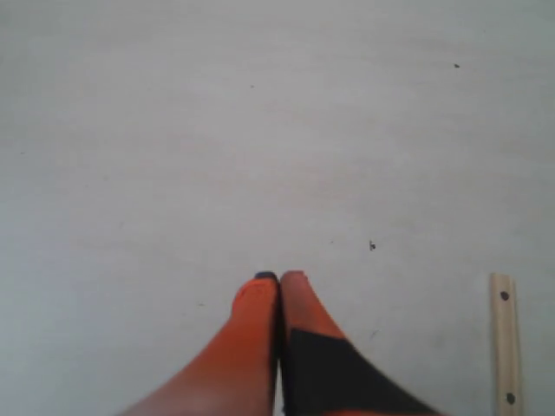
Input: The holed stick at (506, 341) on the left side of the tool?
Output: No
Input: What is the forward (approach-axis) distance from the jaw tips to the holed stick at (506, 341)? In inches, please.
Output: 7
